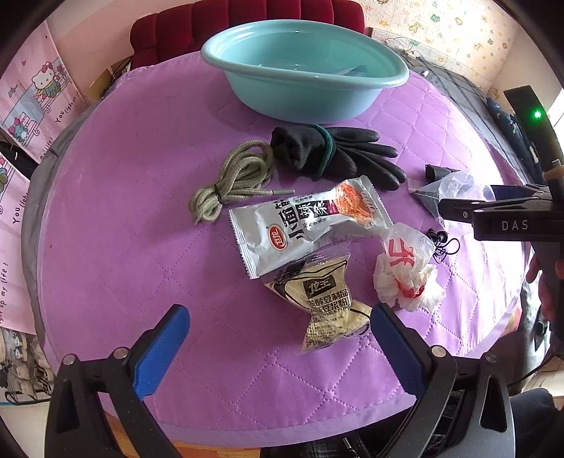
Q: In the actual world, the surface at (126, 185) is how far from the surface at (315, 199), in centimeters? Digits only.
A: 22.5
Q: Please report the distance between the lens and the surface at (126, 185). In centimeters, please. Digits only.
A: 21.3
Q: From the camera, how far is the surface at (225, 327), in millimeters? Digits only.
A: 172
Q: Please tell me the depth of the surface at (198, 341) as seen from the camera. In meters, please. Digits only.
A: 0.167
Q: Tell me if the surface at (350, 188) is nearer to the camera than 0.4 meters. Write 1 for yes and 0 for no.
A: 1
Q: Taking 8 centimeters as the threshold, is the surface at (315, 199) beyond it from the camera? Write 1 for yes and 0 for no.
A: 1
